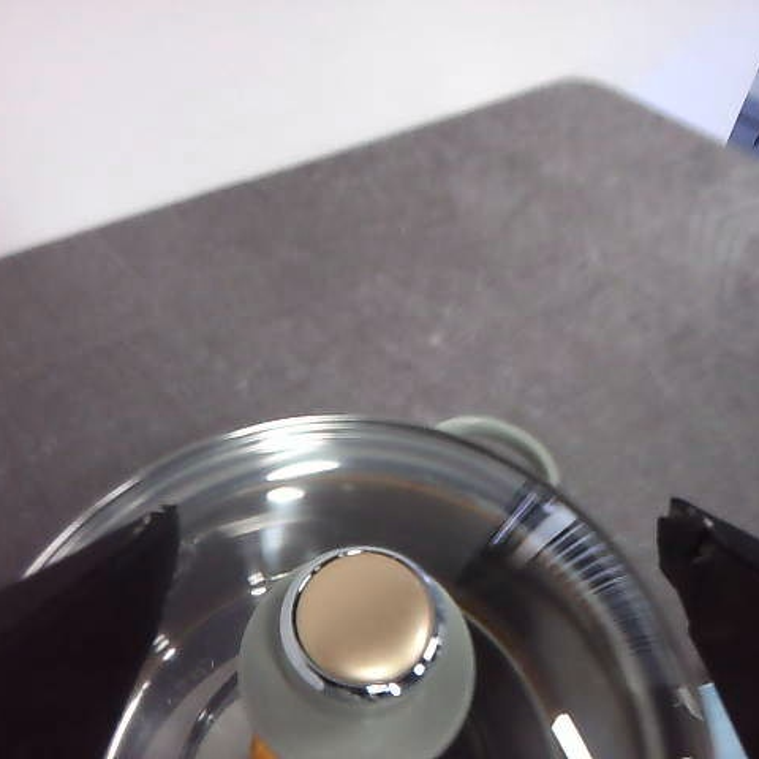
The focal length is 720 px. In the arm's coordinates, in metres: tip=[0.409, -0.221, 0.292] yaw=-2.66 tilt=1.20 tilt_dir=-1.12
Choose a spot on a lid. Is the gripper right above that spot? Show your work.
Lid: at (577, 675)
Going straight down, the gripper lands at: (390, 750)
Gap right in the picture ≈ 0.081 m
Gap up in the picture ≈ 0.062 m
Picture right, in the arm's axes = (cos(yaw), sin(yaw)) = (cos(-2.66), sin(-2.66)) = (-0.886, -0.463)
Picture up, in the arm's axes = (-sin(yaw), cos(yaw)) = (0.463, -0.886)
Move = gap right * picture right + gap up * picture up = 0.081 * (-0.886, -0.463) + 0.062 * (0.463, -0.886) = (-0.043, -0.092) m
New position = tip + move = (0.409, -0.221) + (-0.043, -0.092) = (0.366, -0.313) m
Distance to move = sqrt((-0.043)^2 + (-0.092)^2) = 0.102 m
Lined up (within 0.02 m)? 0.102 >= 0.02, so no
